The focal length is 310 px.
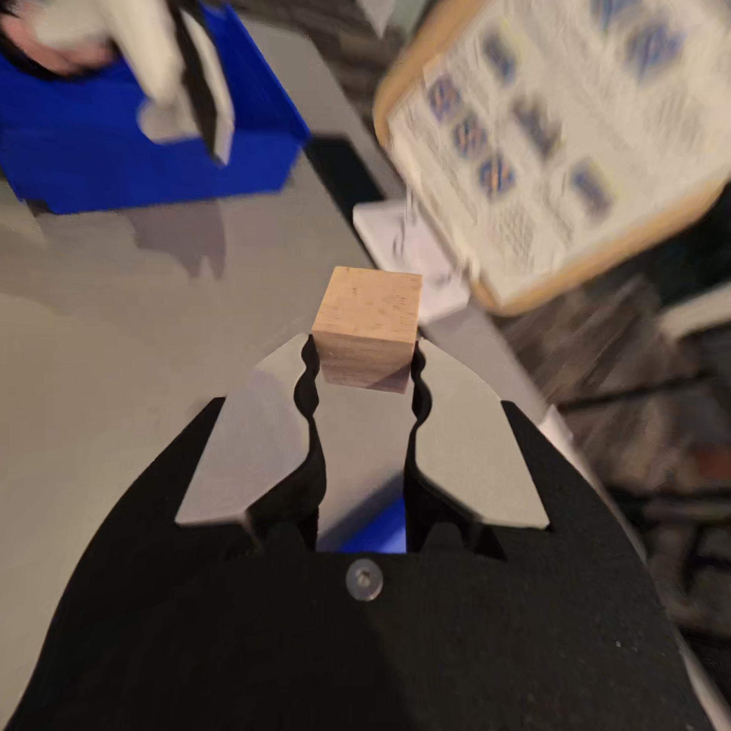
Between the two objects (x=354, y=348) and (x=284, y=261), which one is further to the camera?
(x=284, y=261)

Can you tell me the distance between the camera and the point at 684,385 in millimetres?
782

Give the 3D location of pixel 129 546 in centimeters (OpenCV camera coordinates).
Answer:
(-4.3, 3.3, 5.6)

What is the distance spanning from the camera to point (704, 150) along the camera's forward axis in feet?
0.865

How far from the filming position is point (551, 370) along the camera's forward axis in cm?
188.5

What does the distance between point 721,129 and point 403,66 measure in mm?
323

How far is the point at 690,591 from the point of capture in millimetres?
1656

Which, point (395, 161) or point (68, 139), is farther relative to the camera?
point (395, 161)

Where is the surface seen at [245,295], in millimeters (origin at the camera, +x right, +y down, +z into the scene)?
(-148, -86, 380)

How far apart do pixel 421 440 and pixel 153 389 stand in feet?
1.040

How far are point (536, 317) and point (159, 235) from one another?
2.163 metres

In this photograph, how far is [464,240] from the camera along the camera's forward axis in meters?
0.376

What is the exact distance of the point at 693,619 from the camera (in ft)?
5.328

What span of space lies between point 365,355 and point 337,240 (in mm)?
412

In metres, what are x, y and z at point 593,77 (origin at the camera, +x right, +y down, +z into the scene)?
(0.215, -0.271, 0.289)

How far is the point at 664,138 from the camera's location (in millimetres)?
274

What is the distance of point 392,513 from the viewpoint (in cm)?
33.8

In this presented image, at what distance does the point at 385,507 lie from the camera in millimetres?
366

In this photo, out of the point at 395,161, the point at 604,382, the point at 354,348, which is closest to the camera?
the point at 354,348

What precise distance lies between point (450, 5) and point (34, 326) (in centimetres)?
53.3

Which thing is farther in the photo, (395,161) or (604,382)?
(604,382)

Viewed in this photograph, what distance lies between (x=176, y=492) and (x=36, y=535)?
29.4 centimetres

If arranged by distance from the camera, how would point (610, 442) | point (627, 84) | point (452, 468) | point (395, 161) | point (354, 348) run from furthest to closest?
1. point (610, 442)
2. point (395, 161)
3. point (627, 84)
4. point (354, 348)
5. point (452, 468)
